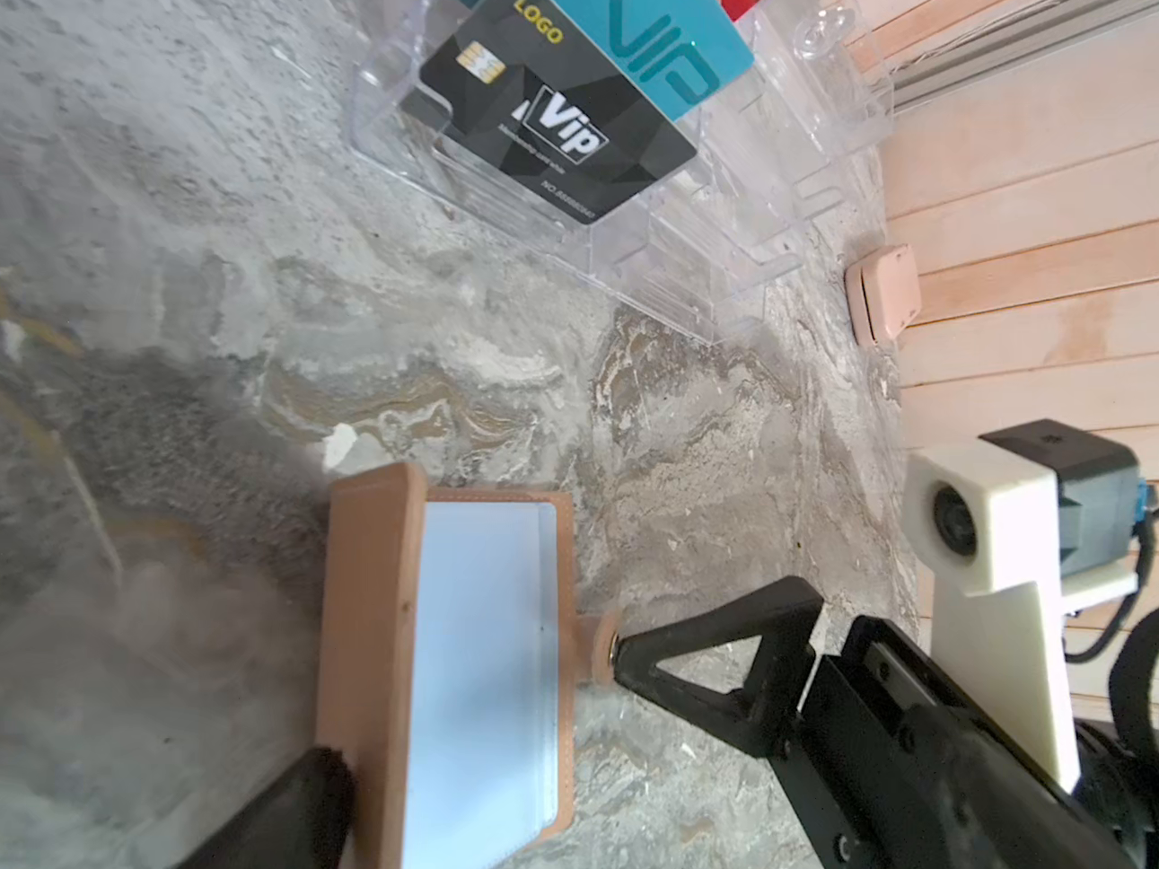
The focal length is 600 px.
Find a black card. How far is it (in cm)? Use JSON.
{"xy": [547, 110], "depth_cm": 18.3}
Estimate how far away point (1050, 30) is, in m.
0.604
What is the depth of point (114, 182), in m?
0.123
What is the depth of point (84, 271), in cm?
11.8
